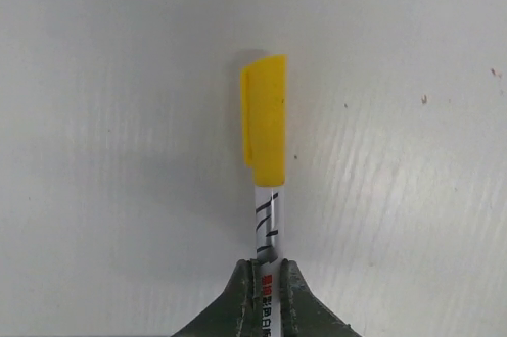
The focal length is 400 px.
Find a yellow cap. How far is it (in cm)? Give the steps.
Position in the image: (265, 77)
Edge pixels: (263, 59), (263, 186)
Span in the image = 186 - 59 = 127 px
Real span ≈ 4.0 cm
Distance = focal length * real span / span in the image = 400 * 4.0 / 127 = 12.6 cm
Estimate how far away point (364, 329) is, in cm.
17.4
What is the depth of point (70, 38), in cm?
13.8
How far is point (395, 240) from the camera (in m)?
0.16
